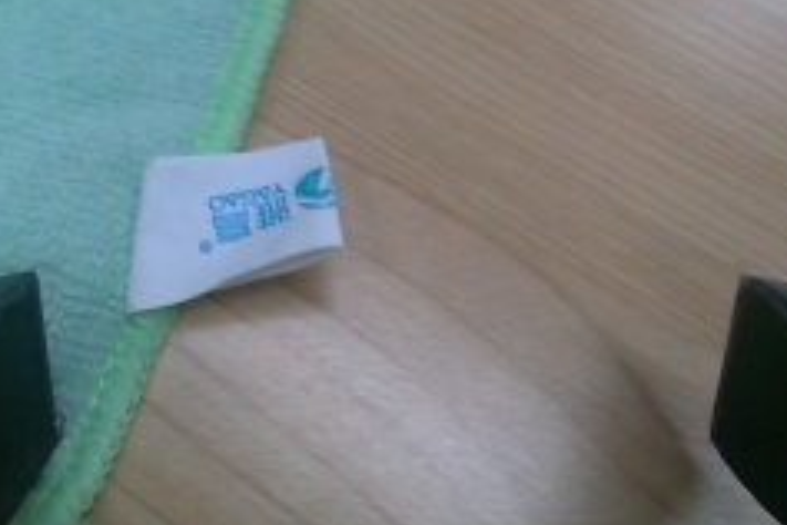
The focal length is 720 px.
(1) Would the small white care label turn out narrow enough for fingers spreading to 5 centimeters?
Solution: yes
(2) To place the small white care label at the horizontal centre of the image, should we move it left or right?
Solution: right
